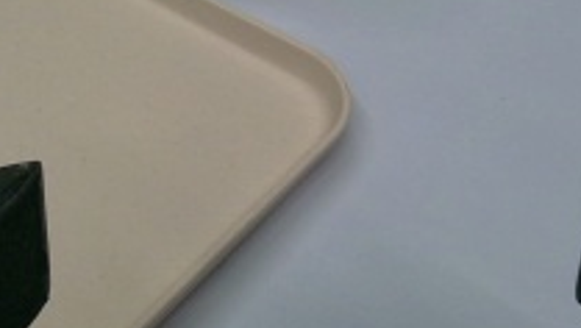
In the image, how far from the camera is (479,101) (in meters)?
0.248

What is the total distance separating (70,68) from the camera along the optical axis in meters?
0.235

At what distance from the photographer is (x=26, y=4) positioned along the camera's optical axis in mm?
259

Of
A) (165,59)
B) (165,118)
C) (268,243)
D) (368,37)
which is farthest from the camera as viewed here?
(368,37)

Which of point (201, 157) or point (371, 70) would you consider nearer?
point (201, 157)

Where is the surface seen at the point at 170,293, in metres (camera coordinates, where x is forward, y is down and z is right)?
(0.168, 0.036, -0.034)

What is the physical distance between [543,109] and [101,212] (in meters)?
0.176

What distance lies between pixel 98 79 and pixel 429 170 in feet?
0.429

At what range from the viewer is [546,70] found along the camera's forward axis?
0.265 m

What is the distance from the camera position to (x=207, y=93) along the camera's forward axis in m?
0.233

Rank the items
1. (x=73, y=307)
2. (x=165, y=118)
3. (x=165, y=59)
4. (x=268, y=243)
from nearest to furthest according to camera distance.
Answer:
1. (x=73, y=307)
2. (x=268, y=243)
3. (x=165, y=118)
4. (x=165, y=59)

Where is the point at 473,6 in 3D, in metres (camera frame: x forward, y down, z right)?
(0.292, -0.075, 0.087)

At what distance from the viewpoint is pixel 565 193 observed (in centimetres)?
22.1

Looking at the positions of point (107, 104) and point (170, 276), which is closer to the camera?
point (170, 276)

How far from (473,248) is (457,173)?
0.104 ft

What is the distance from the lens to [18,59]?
0.235m

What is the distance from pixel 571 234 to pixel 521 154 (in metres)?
0.036

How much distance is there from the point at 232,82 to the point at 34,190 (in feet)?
0.537

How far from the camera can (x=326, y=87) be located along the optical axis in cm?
23.4

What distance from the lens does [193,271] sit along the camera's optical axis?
174mm

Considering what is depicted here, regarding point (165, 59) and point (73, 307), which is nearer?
point (73, 307)

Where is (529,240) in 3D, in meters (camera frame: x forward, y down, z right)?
(0.205, 0.025, 0.078)

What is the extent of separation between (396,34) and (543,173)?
90mm
